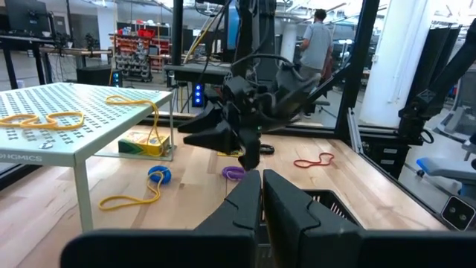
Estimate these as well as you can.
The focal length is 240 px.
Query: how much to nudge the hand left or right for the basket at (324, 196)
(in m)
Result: right by 0.120 metres
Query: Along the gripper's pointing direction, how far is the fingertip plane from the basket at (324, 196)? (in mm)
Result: 221 millimetres
